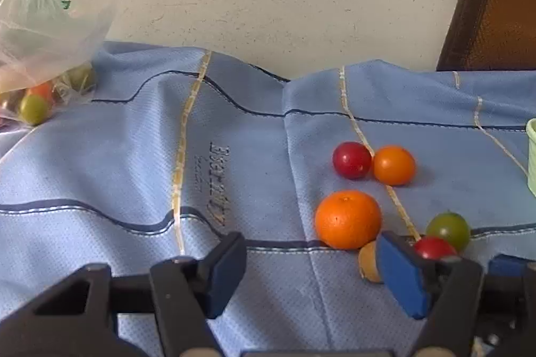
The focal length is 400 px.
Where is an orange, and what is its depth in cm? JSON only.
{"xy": [347, 220], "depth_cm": 20.8}
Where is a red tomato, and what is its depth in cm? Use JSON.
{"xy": [353, 160], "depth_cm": 27.4}
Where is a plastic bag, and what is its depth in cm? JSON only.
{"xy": [16, 38], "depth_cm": 20.8}
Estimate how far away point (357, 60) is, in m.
0.450
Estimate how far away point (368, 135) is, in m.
0.349
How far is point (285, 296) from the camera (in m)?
0.190
